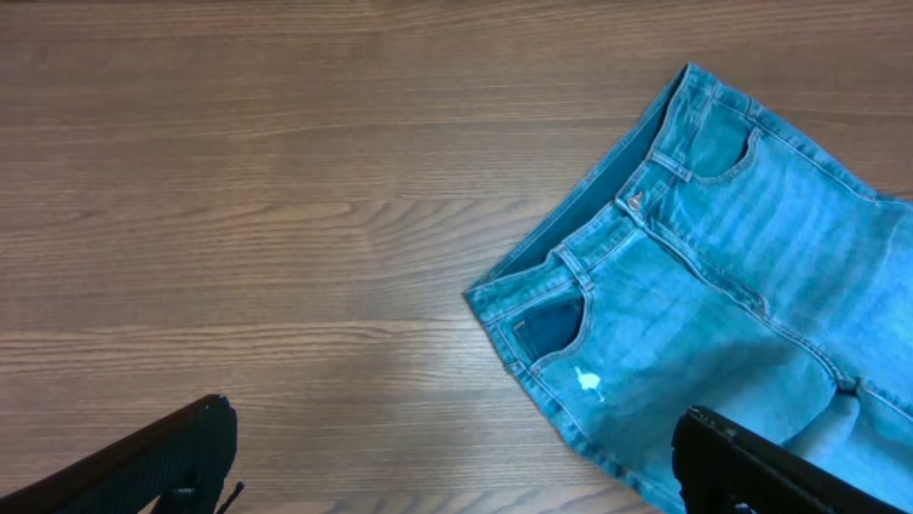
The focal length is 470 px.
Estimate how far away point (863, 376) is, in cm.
41.8
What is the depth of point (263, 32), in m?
0.53
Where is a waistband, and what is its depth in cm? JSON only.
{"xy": [508, 287], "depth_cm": 45.7}
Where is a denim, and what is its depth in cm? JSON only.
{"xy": [705, 287], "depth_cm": 45.5}
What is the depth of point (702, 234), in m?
0.48
